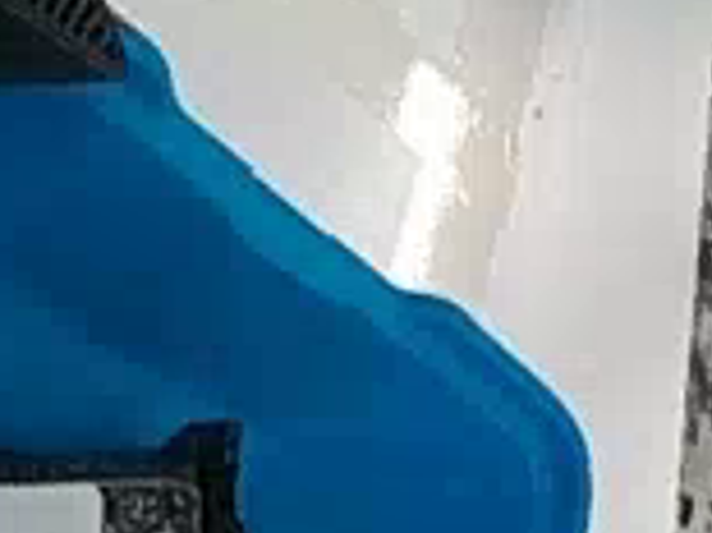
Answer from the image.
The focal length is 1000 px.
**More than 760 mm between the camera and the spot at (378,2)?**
No.

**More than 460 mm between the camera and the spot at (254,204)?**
No.

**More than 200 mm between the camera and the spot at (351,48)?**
Yes.

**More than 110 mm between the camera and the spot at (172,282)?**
Yes.

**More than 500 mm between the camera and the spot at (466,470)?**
No.

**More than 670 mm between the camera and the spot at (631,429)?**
No.

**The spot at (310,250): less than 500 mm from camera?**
Yes.

